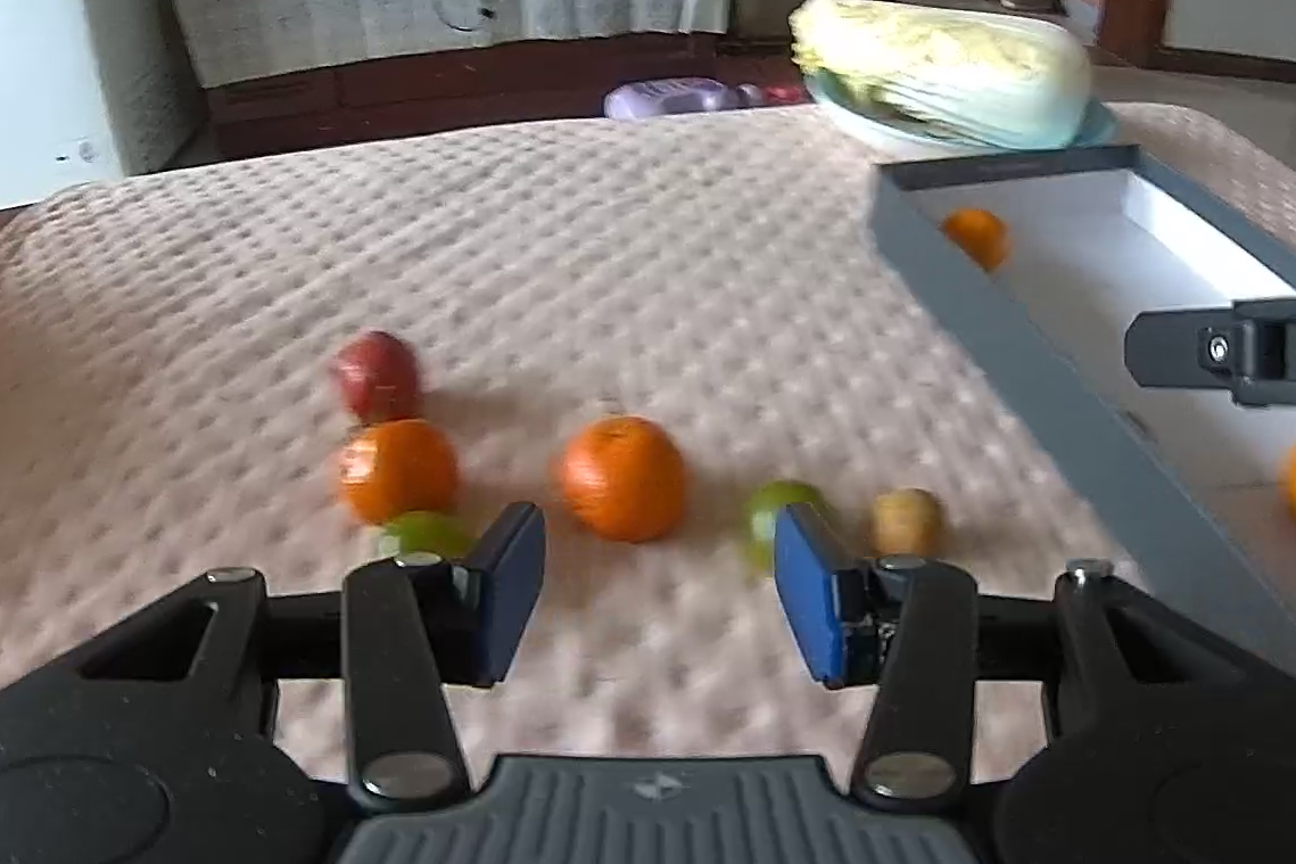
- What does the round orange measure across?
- 4.0 centimetres
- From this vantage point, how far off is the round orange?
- 24.5 centimetres
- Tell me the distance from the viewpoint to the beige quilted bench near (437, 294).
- 38.1 centimetres
